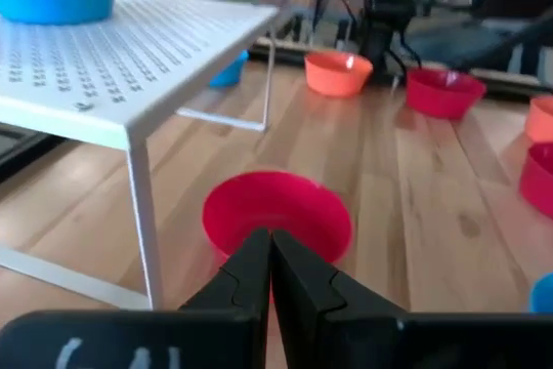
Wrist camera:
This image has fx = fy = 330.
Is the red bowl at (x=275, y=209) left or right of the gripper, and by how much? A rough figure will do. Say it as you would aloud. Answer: Right two centimetres
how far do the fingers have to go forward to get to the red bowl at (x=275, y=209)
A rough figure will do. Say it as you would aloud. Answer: Twenty centimetres
